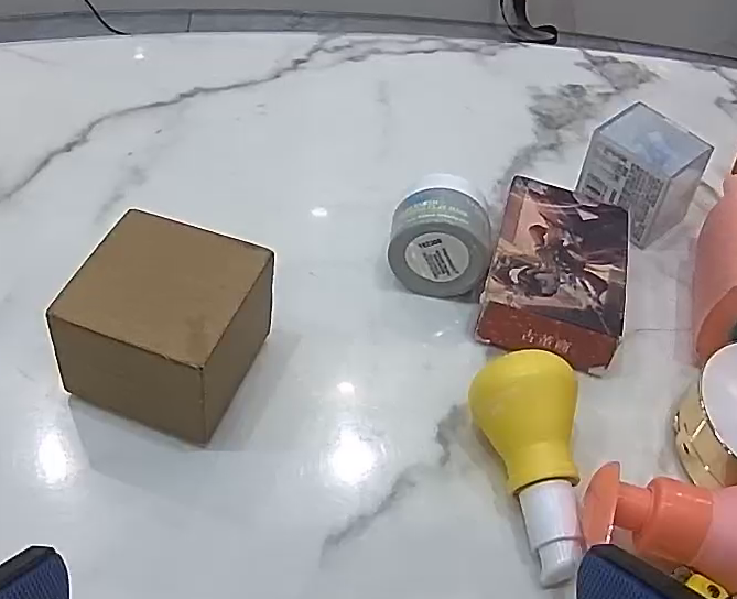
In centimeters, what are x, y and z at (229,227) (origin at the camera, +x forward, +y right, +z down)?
(35.6, -6.0, -3.2)

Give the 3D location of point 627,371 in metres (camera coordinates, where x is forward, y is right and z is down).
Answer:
(0.323, 0.106, 0.028)

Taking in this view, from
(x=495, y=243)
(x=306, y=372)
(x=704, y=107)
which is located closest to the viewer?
(x=306, y=372)

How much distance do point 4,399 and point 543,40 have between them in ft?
4.323

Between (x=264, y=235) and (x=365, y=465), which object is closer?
(x=365, y=465)

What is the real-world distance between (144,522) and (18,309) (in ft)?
0.368

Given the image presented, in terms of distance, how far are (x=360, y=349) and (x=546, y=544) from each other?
10.7 cm

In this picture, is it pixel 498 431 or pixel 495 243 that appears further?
pixel 495 243

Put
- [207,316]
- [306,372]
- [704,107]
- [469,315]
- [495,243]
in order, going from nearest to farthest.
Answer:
[207,316] < [306,372] < [469,315] < [495,243] < [704,107]

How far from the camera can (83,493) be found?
0.838 ft

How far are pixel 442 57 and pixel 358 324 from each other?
0.234 meters

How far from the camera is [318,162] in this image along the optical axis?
396mm

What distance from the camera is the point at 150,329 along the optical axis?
0.251 m

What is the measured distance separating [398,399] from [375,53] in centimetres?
26.1

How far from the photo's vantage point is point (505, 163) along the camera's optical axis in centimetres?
41.6

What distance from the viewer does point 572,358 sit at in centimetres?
31.6

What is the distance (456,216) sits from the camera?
0.315 meters

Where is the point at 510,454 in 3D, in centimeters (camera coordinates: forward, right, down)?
(26.6, 4.7, 5.1)

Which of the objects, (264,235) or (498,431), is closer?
(498,431)

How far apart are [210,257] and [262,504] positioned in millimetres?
85

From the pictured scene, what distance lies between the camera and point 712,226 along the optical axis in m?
0.342

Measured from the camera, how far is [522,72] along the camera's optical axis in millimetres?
489

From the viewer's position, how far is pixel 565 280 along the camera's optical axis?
32.1cm
